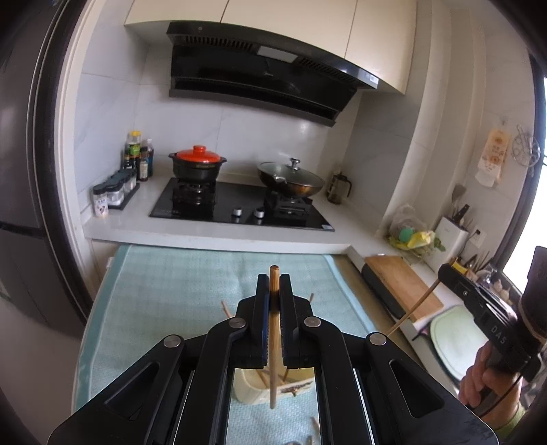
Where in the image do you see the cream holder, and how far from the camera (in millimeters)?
[253, 390], 245 millimeters

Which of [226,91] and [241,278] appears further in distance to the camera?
[226,91]

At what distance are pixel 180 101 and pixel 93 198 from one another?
0.66 metres

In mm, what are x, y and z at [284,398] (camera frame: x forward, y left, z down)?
(325, -26, 351)

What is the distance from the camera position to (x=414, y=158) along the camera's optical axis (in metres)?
0.80

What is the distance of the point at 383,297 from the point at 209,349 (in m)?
0.71

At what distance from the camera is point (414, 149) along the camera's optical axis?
0.77 metres

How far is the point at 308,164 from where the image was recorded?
4.073 feet

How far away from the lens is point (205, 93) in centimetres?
82.0

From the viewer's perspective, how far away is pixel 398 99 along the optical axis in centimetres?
78.8

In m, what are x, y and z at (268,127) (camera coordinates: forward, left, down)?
(1.074, 0.021, -0.547)

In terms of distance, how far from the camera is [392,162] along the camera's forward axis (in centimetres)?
87.7

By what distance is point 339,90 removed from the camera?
85.3cm

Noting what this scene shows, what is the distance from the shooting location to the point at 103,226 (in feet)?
1.81

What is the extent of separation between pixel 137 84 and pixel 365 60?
107.6 centimetres

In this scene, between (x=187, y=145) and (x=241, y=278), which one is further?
(x=187, y=145)

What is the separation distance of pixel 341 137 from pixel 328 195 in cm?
38.8

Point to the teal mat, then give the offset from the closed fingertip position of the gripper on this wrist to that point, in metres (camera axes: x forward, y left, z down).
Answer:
(164, 308), offset (0.318, 0.268, 0.168)

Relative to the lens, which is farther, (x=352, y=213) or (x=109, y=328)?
(x=352, y=213)
